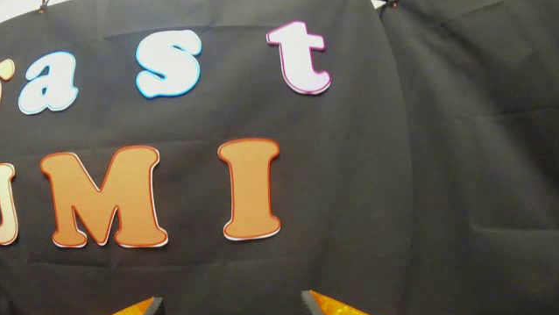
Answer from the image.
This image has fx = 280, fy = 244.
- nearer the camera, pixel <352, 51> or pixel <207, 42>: Pixel <207, 42>.
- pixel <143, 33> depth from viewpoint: 74.6 cm.
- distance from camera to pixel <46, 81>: 64.5 cm.
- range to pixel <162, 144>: 73.5 cm.
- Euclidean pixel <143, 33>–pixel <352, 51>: 71.6 cm.
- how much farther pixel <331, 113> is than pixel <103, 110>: 18.1 cm.
